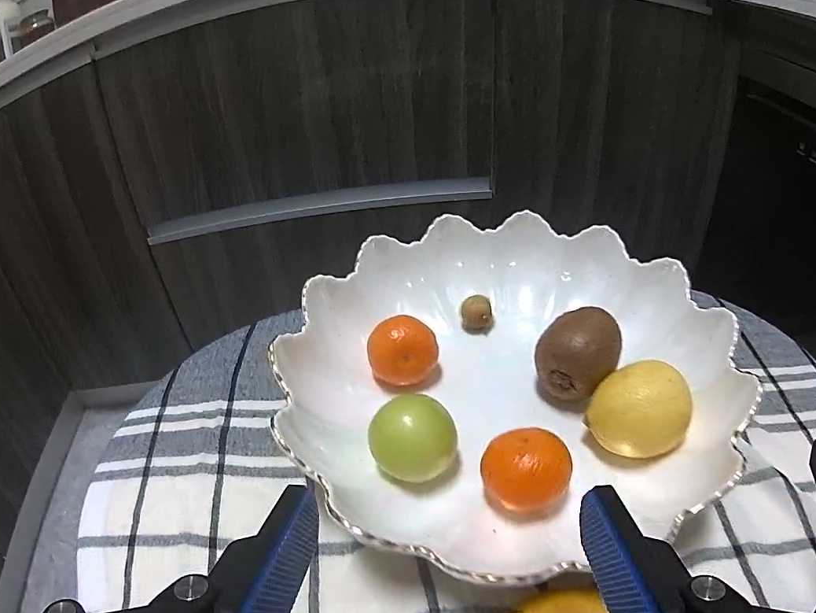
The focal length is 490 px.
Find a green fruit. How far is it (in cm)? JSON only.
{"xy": [411, 437], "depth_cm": 24.5}
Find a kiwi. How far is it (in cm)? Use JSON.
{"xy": [578, 352], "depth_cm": 27.5}
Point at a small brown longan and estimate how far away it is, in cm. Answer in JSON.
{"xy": [477, 312], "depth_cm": 35.5}
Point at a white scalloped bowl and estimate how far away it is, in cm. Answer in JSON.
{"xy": [705, 337], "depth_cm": 28.5}
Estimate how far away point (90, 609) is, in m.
0.204
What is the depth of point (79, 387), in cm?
88.0
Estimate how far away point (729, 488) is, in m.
0.188
